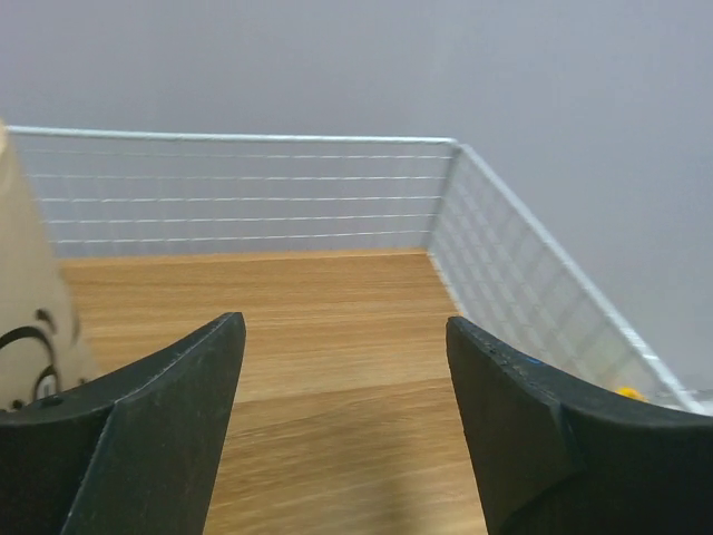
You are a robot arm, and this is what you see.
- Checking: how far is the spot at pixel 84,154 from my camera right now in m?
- roughly 0.197 m
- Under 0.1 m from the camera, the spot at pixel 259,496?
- no
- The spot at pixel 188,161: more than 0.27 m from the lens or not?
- no
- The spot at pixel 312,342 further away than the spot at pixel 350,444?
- yes
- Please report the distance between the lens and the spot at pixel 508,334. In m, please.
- roughly 0.198 m
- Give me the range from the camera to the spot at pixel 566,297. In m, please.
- roughly 0.163 m
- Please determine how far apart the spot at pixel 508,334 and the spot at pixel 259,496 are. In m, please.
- roughly 0.125 m
